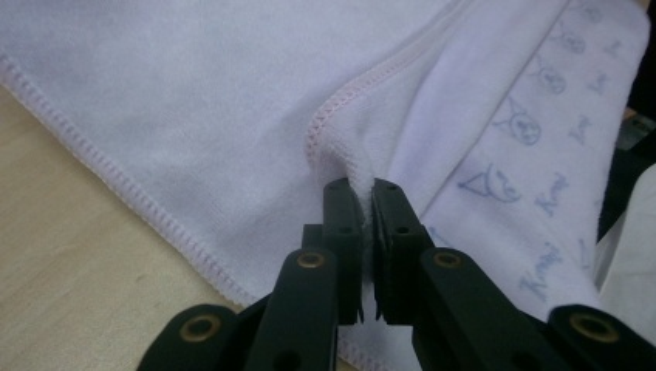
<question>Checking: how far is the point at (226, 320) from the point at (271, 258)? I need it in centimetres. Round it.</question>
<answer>Measured in 3D, the distance from the point at (226, 320) to the point at (271, 258) is 5 cm.</answer>
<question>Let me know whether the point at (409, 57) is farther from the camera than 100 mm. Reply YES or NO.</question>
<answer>YES</answer>
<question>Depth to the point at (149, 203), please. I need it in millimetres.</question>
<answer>From the lens, the point at (149, 203) is about 103 mm away.</answer>
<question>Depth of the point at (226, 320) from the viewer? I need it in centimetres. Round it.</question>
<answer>The depth of the point at (226, 320) is 6 cm.</answer>
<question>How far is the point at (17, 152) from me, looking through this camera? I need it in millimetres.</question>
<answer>The camera is separated from the point at (17, 152) by 126 mm.</answer>
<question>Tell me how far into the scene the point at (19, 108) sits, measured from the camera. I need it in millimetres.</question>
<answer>The point at (19, 108) appears at a camera distance of 119 mm.</answer>
